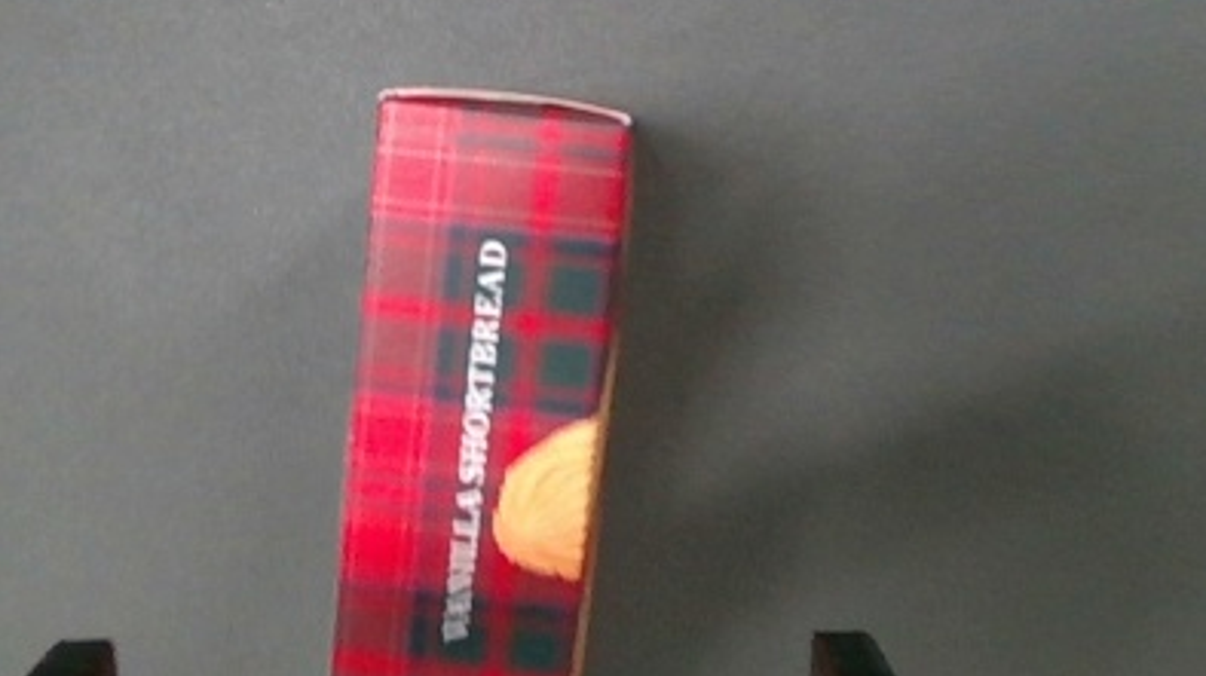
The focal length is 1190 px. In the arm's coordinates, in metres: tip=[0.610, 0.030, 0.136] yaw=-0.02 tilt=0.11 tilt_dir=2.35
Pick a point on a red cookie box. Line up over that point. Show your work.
Red cookie box: at (479, 509)
Where the gripper would land: (487, 561)
Gap right in the image ~ -0.001 m
Gap up in the image ~ 0.009 m
Image right, in the arm's axes = (cos(yaw), sin(yaw)) = (cos(-0.02), sin(-0.02)) = (1.000, -0.020)
Image up, in the arm's axes = (-sin(yaw), cos(yaw)) = (0.020, 1.000)
Move = gap right * image right + gap up * image up = -0.001 * (1.000, -0.020) + 0.009 * (0.020, 1.000) = (-0.001, 0.009) m
New position = tip + move = (0.610, 0.030) + (-0.001, 0.009) = (0.609, 0.039) m
Length of the move = sqrt((-0.001)**2 + 0.009**2) = 0.009 m
Lined up before moving (within 0.02 m)? 0.009 < 0.02, so yes
